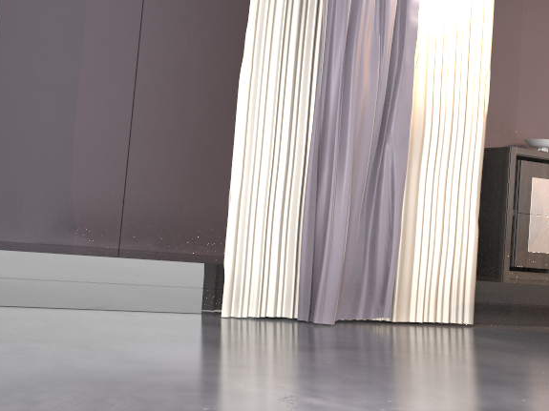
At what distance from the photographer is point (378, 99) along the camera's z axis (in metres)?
5.31

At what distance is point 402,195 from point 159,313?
5.51ft

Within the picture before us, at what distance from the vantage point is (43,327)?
152 inches

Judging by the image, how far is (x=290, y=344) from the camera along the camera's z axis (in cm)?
409

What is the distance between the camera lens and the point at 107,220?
5795mm

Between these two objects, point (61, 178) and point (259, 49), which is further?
point (61, 178)

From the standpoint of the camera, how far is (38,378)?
2.73 metres

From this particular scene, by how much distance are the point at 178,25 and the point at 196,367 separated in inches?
134

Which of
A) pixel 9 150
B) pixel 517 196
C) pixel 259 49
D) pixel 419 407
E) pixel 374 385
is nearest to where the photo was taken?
pixel 419 407

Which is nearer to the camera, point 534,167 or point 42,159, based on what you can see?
point 42,159

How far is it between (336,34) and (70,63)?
184cm

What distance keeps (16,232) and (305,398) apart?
3.24 metres

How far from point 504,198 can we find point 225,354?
4085 millimetres

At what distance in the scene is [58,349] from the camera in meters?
3.31

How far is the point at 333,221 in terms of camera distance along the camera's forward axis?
5104 millimetres

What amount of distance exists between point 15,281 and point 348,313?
2026 mm

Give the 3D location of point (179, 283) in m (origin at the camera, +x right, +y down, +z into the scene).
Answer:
(-0.56, 0.46, 4.98)

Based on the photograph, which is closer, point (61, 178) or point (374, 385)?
point (374, 385)

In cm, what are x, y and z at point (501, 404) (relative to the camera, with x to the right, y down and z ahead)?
(80, 70, 308)

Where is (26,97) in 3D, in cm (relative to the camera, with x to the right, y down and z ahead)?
(-165, -71, 550)

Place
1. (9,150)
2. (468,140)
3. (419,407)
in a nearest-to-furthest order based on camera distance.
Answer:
1. (419,407)
2. (9,150)
3. (468,140)

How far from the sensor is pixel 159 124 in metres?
5.96

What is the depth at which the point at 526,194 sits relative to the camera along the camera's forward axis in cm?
709
